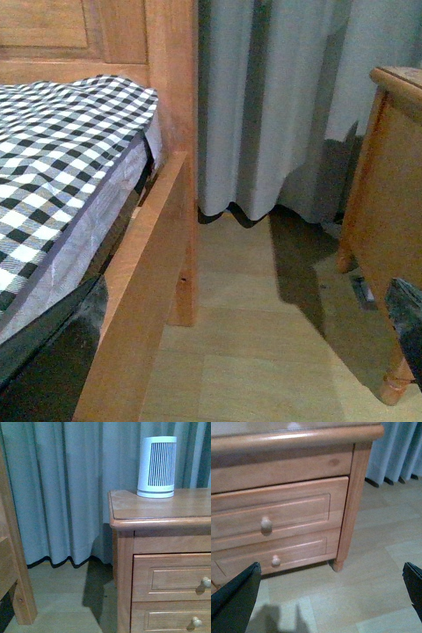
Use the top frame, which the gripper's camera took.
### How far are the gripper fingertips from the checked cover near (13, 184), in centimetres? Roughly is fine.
The fingertips are 20 cm from the checked cover near (13, 184).

